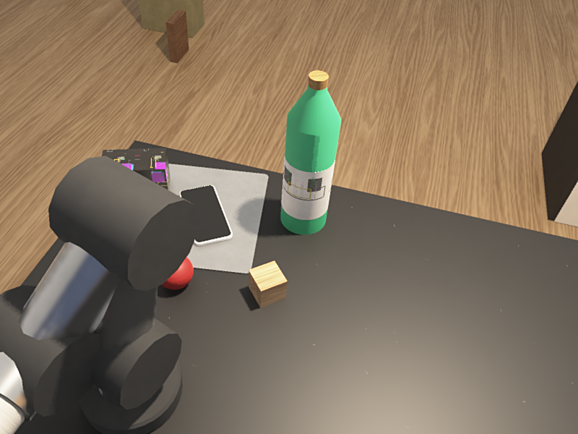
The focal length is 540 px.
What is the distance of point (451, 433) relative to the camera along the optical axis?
0.76 metres

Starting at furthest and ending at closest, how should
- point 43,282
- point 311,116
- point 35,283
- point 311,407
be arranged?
1. point 35,283
2. point 311,116
3. point 311,407
4. point 43,282

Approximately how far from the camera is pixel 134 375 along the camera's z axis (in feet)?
2.07

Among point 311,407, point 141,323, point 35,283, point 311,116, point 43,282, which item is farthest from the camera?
point 35,283

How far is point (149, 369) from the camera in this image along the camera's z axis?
659mm

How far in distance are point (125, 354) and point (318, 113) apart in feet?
1.47

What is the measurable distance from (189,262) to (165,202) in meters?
0.37

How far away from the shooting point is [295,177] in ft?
3.00

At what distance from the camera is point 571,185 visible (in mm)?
1982

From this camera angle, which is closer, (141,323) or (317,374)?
(141,323)

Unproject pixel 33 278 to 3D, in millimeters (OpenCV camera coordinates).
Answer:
(-431, 103, 903)

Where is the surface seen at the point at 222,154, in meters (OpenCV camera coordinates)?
(-0.282, -0.267, 2.287)

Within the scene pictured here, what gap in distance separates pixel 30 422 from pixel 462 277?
0.72m

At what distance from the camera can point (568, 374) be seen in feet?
2.74

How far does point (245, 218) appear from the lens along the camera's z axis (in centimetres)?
102.5

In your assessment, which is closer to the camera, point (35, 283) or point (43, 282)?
point (43, 282)

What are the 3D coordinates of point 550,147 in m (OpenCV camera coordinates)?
(1.122, -0.295, 2.294)

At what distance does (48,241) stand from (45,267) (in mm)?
1070

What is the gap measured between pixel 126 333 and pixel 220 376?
22.0cm

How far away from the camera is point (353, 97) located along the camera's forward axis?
2.65 metres

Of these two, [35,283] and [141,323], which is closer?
[141,323]

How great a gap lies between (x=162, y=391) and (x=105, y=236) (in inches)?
12.05

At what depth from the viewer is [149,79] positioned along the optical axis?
2.65 meters
